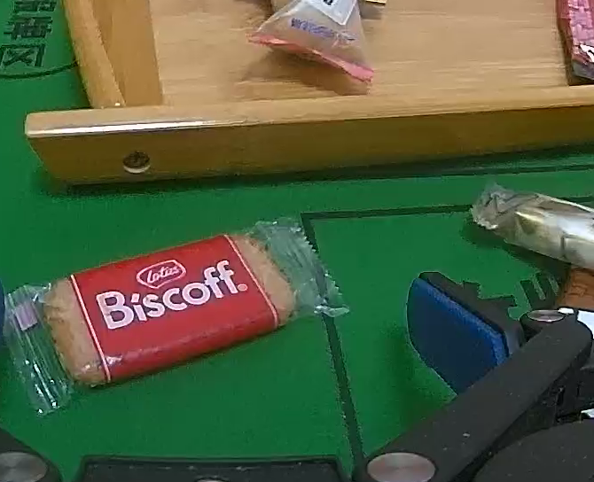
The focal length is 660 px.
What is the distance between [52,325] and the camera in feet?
0.517

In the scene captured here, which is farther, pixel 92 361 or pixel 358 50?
pixel 358 50

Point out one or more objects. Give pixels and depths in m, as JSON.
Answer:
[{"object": "red stick pack", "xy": [582, 6], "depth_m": 0.289}, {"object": "pink-edged candy", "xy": [312, 25], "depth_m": 0.223}, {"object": "Biscoff biscuit", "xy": [175, 315], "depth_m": 0.165}, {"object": "wooden tray", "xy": [402, 140], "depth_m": 0.212}]

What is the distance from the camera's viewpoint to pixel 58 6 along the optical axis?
26.9 cm

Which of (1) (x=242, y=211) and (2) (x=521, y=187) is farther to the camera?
(2) (x=521, y=187)

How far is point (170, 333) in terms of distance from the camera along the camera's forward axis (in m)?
0.161

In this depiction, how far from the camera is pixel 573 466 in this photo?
6.5 cm

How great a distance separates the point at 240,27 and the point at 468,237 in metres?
0.125

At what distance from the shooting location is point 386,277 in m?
0.194

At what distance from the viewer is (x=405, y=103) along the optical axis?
0.670 feet

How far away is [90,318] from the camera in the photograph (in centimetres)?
15.9

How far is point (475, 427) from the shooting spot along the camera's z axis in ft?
0.249

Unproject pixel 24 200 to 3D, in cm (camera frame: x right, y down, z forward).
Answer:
(-8.4, -1.1, 19.2)

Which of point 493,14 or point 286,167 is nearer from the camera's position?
point 286,167

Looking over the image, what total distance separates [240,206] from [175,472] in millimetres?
143

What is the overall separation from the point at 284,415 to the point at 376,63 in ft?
0.489

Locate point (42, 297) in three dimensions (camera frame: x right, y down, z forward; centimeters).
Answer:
(-6.7, 1.7, 16.8)

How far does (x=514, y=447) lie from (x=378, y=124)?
146 millimetres
